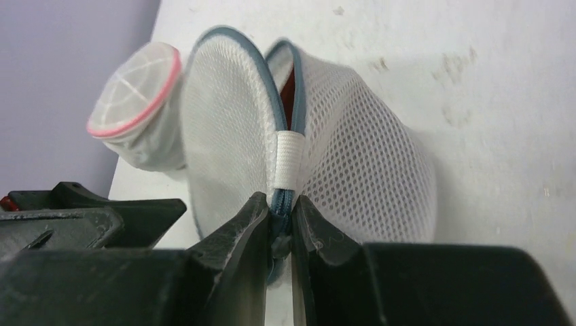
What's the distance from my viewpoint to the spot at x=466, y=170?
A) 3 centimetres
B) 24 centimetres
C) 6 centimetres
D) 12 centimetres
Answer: B) 24 centimetres
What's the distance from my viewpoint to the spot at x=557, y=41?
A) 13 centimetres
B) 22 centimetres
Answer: B) 22 centimetres
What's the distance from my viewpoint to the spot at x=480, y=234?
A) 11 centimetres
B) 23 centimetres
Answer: B) 23 centimetres
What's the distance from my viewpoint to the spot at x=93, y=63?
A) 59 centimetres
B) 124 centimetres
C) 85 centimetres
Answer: A) 59 centimetres
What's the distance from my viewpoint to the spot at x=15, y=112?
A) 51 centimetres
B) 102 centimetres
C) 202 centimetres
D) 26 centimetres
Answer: A) 51 centimetres
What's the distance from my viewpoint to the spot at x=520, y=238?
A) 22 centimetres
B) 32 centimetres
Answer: A) 22 centimetres
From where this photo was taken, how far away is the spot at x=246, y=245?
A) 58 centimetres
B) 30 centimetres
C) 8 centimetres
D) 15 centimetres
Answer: C) 8 centimetres
